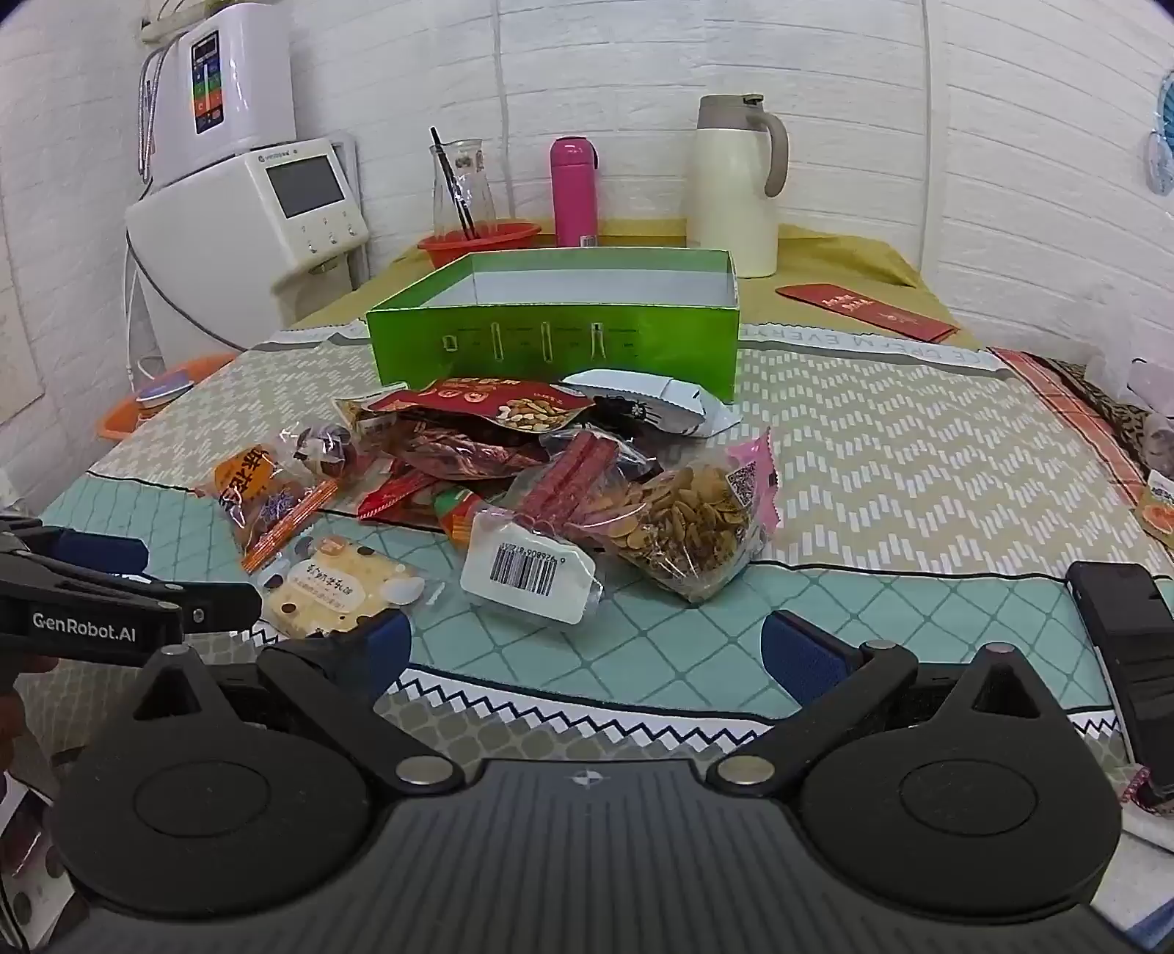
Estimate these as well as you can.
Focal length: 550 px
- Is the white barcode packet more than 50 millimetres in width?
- no
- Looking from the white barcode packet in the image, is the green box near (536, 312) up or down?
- up
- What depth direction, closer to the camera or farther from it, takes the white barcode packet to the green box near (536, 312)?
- farther
